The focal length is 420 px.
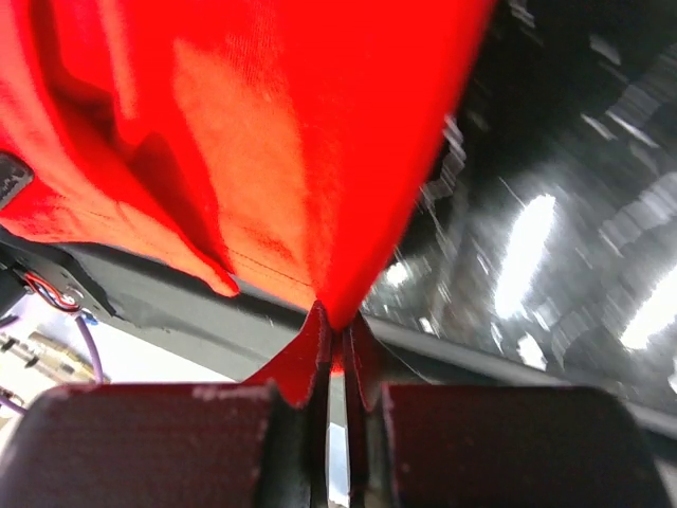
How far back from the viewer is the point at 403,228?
4.62 inches

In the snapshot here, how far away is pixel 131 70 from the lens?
108 millimetres

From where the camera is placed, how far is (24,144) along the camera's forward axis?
155mm

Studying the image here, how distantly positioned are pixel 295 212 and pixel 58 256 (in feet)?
0.763

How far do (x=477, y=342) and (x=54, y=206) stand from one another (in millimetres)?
185

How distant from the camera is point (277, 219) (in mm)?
129

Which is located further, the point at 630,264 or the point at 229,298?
the point at 229,298

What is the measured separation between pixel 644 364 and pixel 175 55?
0.507 ft

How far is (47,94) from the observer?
125 millimetres

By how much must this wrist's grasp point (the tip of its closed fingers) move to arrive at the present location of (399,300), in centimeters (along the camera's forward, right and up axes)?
(0.1, 2.2, 0.4)

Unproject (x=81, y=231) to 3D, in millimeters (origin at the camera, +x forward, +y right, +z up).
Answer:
(189, -120, 13)

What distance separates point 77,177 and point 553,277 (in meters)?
0.158

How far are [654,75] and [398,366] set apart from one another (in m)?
0.070

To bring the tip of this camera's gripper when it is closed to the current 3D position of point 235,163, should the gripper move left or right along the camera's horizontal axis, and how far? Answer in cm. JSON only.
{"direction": "left", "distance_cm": 2.9}

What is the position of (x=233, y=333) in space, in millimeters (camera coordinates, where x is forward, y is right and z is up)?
(246, -65, -45)

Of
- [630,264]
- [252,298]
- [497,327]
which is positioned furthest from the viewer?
[252,298]

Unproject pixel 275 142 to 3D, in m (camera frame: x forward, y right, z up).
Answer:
(0.108, -0.018, 0.030)

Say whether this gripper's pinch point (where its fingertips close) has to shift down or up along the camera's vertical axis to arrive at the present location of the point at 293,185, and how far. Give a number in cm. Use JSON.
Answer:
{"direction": "up", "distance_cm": 4.0}

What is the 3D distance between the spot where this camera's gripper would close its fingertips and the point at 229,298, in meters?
0.091

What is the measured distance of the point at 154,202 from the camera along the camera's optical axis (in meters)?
0.146

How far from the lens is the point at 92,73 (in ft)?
0.388

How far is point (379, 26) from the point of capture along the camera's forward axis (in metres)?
0.076

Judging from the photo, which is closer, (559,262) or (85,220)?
(559,262)

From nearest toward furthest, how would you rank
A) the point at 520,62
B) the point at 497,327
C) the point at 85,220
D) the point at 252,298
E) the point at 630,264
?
the point at 520,62 < the point at 630,264 < the point at 497,327 < the point at 85,220 < the point at 252,298

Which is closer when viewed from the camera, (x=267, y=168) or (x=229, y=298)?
(x=267, y=168)

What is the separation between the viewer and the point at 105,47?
109 millimetres

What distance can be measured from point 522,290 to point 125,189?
133 mm
